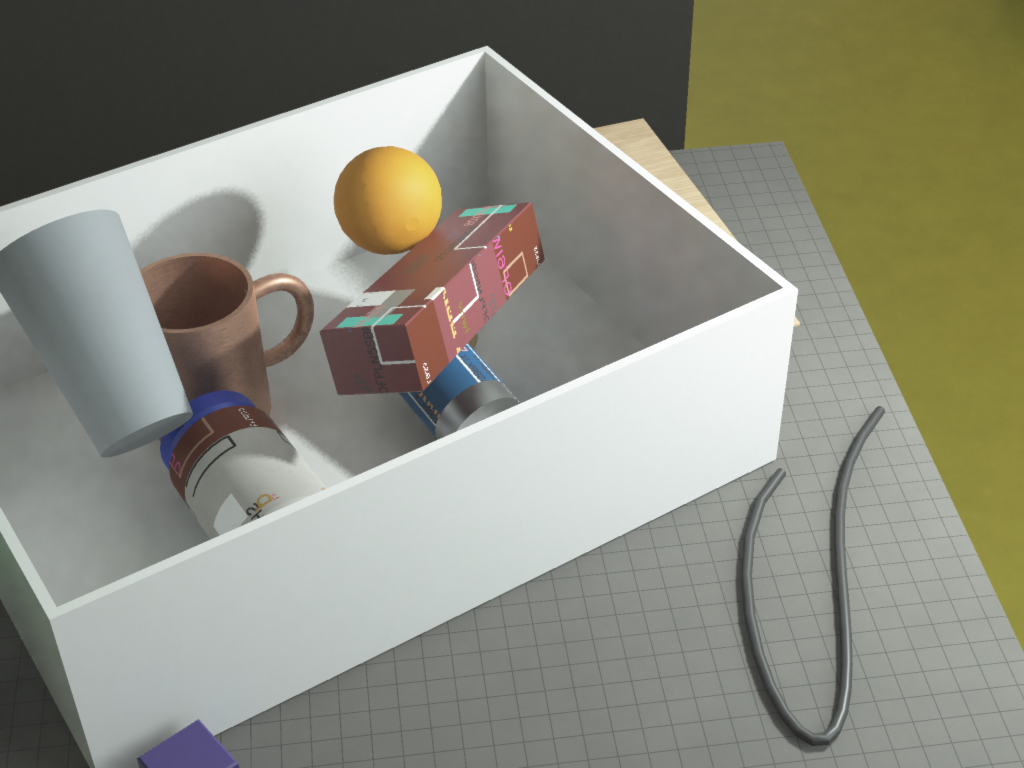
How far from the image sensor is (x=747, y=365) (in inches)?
32.98

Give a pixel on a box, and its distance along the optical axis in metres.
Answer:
(432, 301), 0.815 metres

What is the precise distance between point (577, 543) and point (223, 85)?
74.6 cm

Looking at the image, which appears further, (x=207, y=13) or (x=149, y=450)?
(x=207, y=13)

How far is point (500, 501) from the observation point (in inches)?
31.00

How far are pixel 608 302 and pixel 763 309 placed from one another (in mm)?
189

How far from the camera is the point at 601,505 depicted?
83.6cm

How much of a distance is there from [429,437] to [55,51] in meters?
0.669

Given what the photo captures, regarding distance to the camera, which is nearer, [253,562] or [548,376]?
[253,562]

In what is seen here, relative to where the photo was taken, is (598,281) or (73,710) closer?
(73,710)

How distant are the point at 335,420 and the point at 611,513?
181 millimetres

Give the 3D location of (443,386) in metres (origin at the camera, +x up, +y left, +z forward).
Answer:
(-0.001, 0.037, 0.878)

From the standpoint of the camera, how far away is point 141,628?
698 mm

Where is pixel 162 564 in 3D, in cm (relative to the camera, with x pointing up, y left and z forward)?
(-7.7, 14.9, 68.8)

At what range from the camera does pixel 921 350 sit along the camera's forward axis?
237.0 cm

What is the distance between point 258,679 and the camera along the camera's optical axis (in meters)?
0.762

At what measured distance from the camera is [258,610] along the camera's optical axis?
0.734 meters

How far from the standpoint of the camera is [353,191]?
2.921 ft
